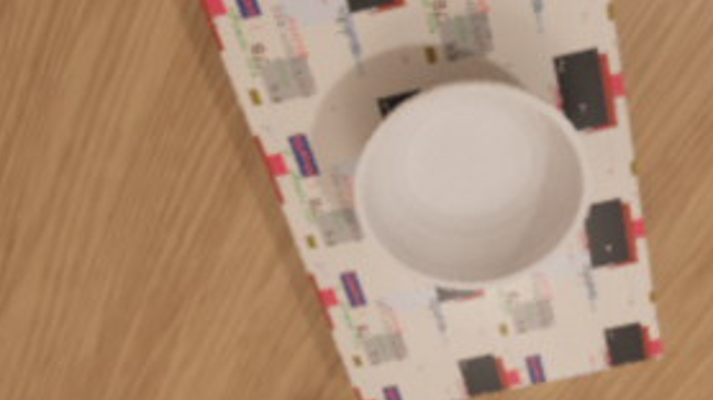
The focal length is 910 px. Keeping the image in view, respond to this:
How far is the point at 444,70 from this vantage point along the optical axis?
30.8 centimetres

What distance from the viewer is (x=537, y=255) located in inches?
12.52

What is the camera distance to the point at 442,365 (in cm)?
37.7

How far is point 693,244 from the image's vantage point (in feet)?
1.236

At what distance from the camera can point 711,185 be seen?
1.185 ft

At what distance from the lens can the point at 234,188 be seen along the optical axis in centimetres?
37.0

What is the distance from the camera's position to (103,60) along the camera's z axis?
0.343m
